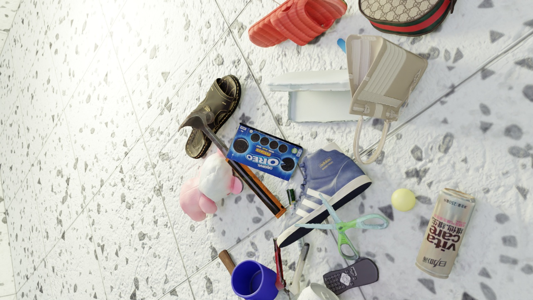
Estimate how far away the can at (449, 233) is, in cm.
60.9
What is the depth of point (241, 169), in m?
0.848
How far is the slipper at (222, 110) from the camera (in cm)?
100.3
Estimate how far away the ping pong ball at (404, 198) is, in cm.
66.3
